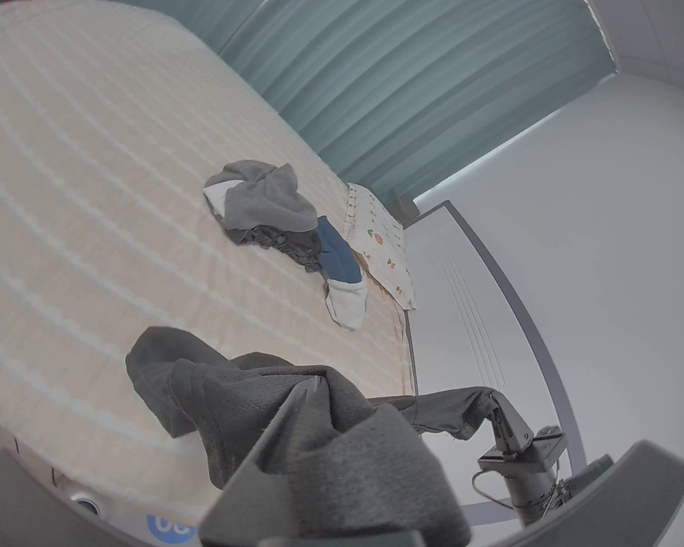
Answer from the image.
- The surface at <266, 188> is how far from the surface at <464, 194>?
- 1.288 meters
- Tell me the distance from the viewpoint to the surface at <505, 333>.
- 0.640 meters
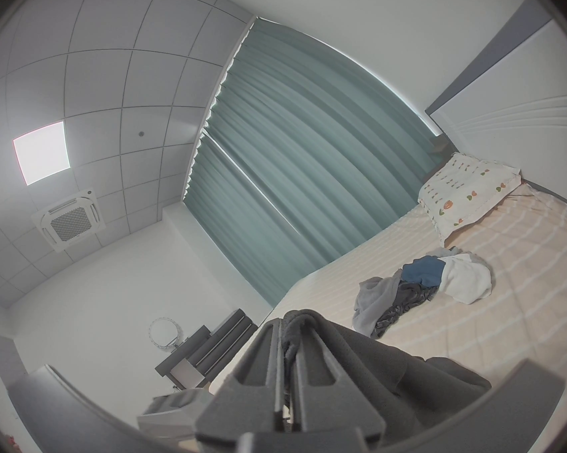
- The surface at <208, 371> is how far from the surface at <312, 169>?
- 3.026 meters
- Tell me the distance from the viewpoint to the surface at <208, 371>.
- 1.913 meters
